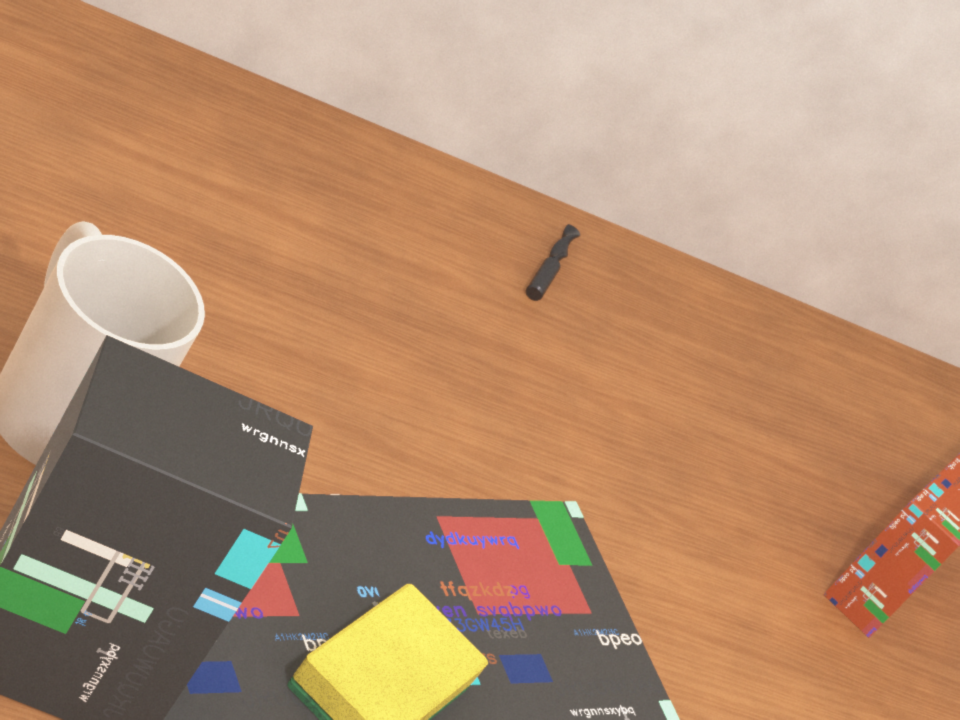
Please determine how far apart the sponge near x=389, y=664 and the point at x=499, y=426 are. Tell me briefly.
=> ~24.4 centimeters
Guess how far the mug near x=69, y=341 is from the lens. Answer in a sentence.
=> The depth is 99.9 centimeters.
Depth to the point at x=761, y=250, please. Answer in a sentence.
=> I'd say 147.2 centimeters.
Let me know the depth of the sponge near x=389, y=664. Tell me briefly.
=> 103.0 centimeters.
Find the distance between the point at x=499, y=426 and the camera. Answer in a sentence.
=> It's roughly 124.2 centimeters from the lens.
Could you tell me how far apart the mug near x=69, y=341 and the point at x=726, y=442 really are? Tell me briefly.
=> 49.2 centimeters or so.
